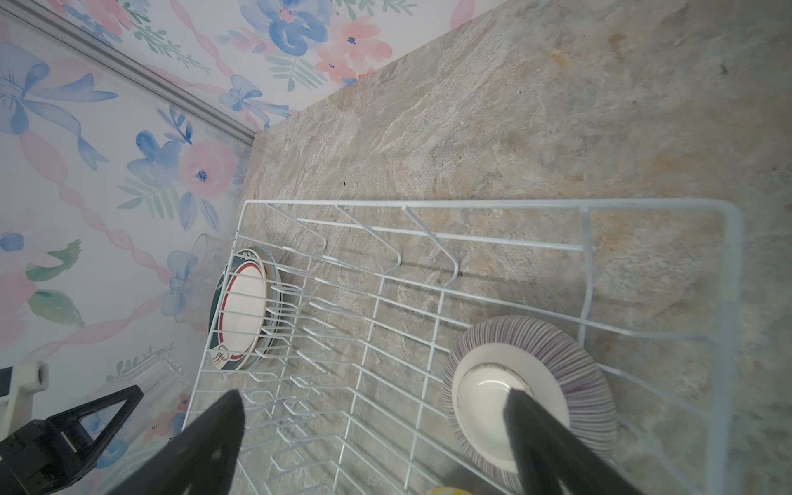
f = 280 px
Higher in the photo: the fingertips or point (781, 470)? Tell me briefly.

The fingertips are higher in the photo.

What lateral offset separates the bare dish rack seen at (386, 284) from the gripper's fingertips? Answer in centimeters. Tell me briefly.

Best guess: 1.8 cm to the right.

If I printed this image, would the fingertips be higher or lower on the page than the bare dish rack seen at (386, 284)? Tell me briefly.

In the image, the fingertips appear lower than the bare dish rack seen at (386, 284).

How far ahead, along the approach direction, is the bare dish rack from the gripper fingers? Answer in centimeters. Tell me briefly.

23.2 cm.

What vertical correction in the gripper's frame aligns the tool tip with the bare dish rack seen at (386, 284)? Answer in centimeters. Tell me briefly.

The gripper should go 11.0 cm down.

